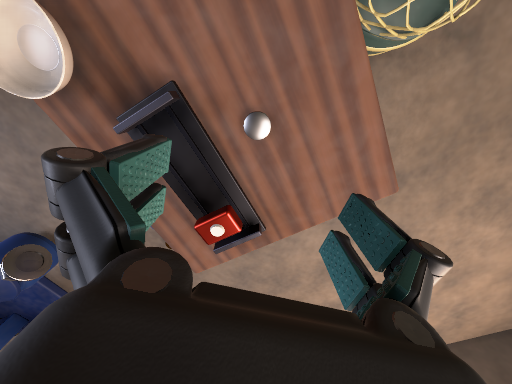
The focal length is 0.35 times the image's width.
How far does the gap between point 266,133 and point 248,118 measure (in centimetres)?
4.6

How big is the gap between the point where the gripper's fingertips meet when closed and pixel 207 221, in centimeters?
30.2

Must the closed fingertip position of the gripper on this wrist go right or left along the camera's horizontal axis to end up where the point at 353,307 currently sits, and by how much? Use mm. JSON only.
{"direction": "right", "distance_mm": 52}

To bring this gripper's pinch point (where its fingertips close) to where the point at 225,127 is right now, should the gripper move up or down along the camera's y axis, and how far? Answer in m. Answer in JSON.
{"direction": "up", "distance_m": 0.139}

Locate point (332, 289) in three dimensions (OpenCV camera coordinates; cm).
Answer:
(65.2, 83.2, 168.8)

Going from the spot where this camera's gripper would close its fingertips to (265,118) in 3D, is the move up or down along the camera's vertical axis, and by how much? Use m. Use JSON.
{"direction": "up", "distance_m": 0.151}

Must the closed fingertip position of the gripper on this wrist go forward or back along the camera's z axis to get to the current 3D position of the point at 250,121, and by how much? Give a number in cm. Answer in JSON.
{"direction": "forward", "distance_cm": 26.0}

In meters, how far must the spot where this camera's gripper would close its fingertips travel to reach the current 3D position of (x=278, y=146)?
0.32

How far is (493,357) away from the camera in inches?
73.06

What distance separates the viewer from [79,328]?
2.5 centimetres

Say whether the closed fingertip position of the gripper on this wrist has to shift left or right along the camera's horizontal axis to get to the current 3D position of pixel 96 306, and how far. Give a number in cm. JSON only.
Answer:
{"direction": "left", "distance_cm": 2.2}

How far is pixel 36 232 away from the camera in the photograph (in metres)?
1.42

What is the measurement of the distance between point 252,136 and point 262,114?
4.6 centimetres

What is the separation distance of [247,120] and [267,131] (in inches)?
1.78

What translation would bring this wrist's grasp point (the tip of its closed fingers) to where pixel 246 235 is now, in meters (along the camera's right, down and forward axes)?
(-0.022, 0.097, 0.342)

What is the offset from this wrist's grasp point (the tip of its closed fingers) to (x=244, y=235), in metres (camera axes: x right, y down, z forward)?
(-0.027, 0.098, 0.346)

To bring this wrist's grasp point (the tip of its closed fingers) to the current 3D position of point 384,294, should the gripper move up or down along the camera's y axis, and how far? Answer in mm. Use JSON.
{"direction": "down", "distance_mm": 25}

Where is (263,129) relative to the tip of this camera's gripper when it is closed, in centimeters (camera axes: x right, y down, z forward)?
(1.5, -13.2, 26.6)

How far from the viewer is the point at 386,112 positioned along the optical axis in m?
1.06

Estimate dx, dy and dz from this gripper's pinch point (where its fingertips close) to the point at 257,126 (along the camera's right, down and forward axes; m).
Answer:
(0.003, -0.136, 0.262)
